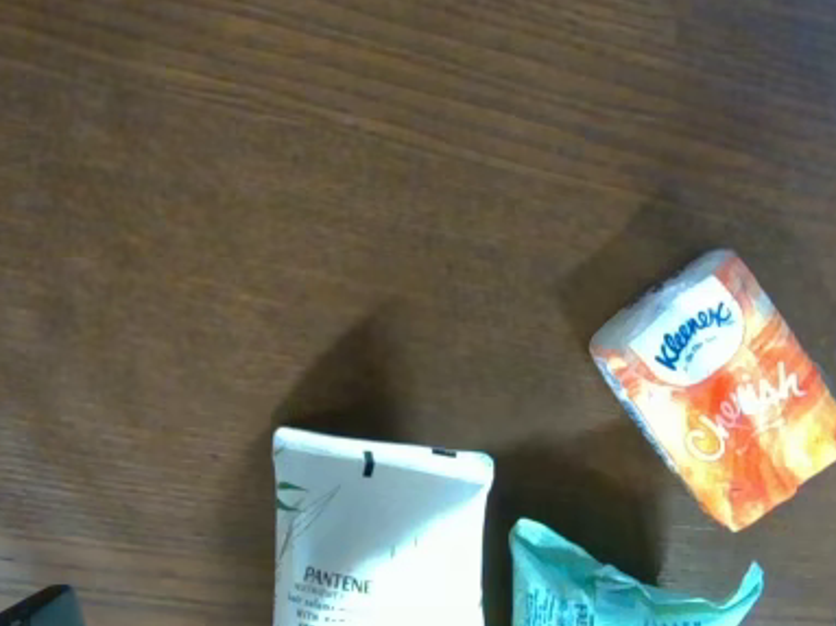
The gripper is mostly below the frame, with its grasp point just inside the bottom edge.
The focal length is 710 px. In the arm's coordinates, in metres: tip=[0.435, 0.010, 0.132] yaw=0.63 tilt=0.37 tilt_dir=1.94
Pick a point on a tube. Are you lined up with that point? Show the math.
Tube: at (380, 502)
Where the gripper would land: (404, 451)
Error right in the image ~ -0.006 m
Error up in the image ~ -0.014 m
Image right, in the arm's axes = (cos(yaw), sin(yaw)) = (cos(0.63), sin(0.63)) = (0.808, 0.589)
Image up, in the arm's axes = (-sin(yaw), cos(yaw)) = (-0.589, 0.808)
Move = error right * image right + error up * image up = -0.006 * (0.808, 0.589) + (-0.014) * (-0.589, 0.808) = (0.003, -0.015) m
Goal = tip + move = (0.435, 0.010) + (0.003, -0.015) = (0.438, -0.005) m
Length of the move = sqrt(0.003**2 + (-0.015)**2) = 0.015 m
Lined up (within 0.02 m)? 0.015 < 0.02, so yes
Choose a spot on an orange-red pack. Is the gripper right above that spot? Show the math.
Orange-red pack: at (710, 371)
Where the gripper would land: (404, 451)
Error right in the image ~ 0.094 m
Error up in the image ~ 0.023 m
Image right, in the arm's axes = (cos(yaw), sin(yaw)) = (cos(0.63), sin(0.63)) = (0.808, 0.589)
Image up, in the arm's axes = (-sin(yaw), cos(yaw)) = (-0.589, 0.808)
Move = error right * image right + error up * image up = 0.094 * (0.808, 0.589) + 0.023 * (-0.589, 0.808) = (0.062, 0.074) m
Goal = tip + move = (0.435, 0.010) + (0.062, 0.074) = (0.497, 0.084) m
Length of the move = sqrt(0.062**2 + 0.074**2) = 0.097 m
Lined up (within 0.02 m)? 0.097 >= 0.02, so no
